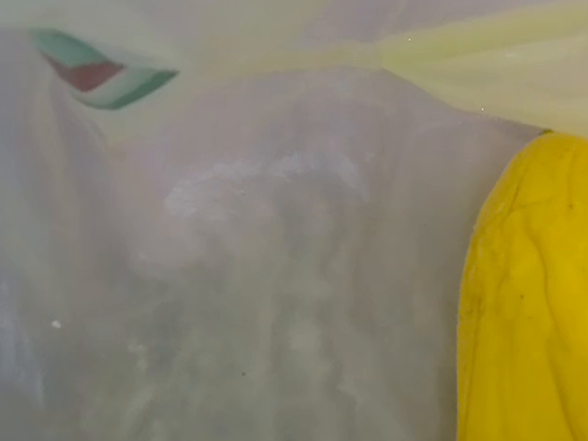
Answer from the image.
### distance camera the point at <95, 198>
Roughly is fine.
22cm

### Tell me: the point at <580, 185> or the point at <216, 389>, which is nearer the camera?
The point at <580, 185>

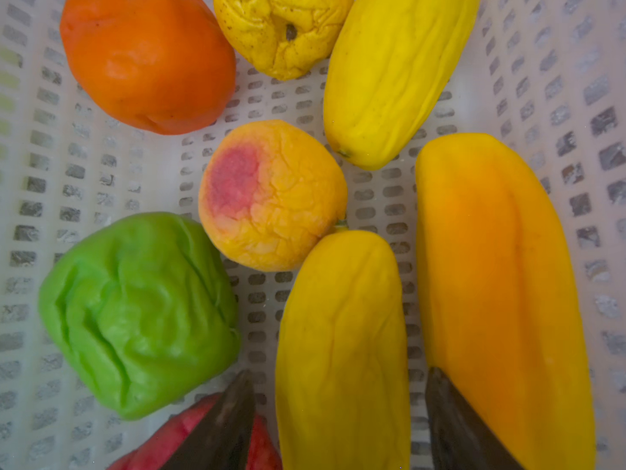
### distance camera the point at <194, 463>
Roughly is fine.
7cm

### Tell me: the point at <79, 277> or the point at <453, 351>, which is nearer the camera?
The point at <453, 351>

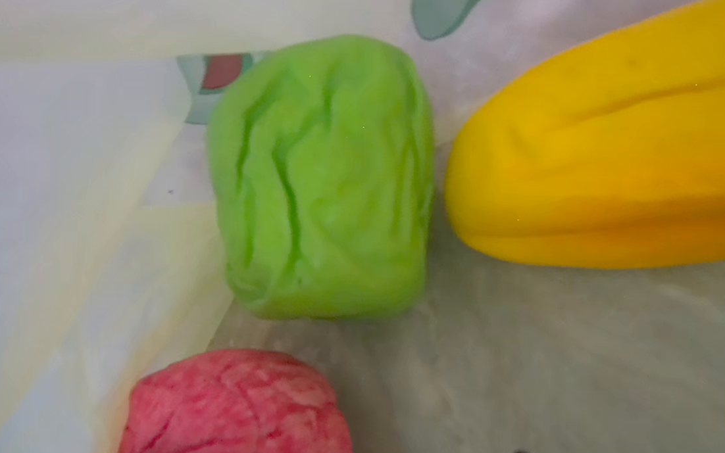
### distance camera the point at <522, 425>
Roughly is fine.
13cm

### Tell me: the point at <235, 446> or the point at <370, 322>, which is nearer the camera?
The point at <235, 446>

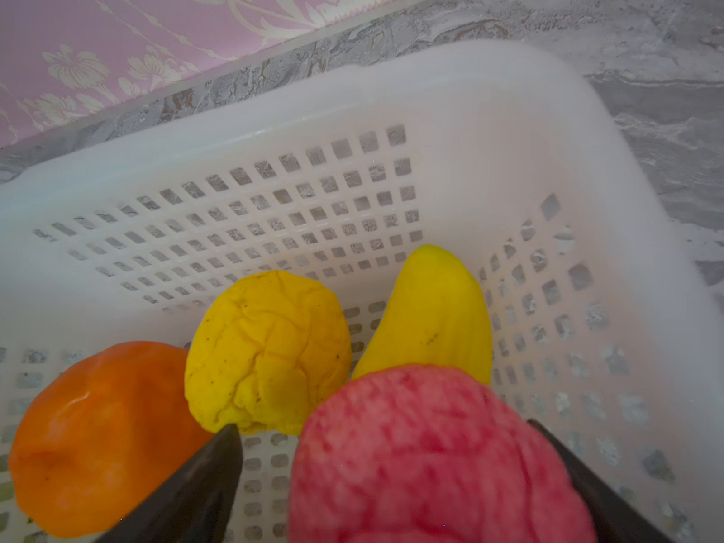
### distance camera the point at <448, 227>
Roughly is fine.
14cm

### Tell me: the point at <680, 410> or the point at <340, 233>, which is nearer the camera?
The point at <680, 410>

